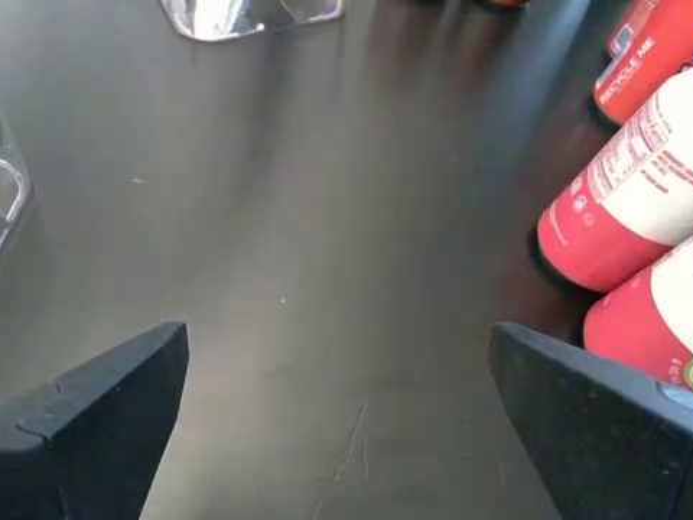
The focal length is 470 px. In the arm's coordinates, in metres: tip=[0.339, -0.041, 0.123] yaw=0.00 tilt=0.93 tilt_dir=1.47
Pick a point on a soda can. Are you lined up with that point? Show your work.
Soda can: pixel (672, 172)
Going straight down, the gripper lands at: (291, 456)
Gap right in the picture ≈ 0.150 m
Gap up in the picture ≈ 0.096 m
Picture right, in the arm's axes = (cos(yaw), sin(yaw)) = (cos(0.00), sin(0.00)) = (1.000, 0.000)
Picture up, in the arm's axes = (-sin(yaw), cos(yaw)) = (0.000, 1.000)
Move = gap right × picture right + gap up × picture up = 0.150 × (1.000, 0.000) + 0.096 × (0.000, 1.000) = (0.150, 0.096) m
Goal = tip + move = (0.339, -0.041) + (0.150, 0.096) = (0.489, 0.055) m
Length of the move = √(0.150² + 0.096²) = 0.178 m
Lined up (within 0.02 m)? 0.178 ≥ 0.02, so no
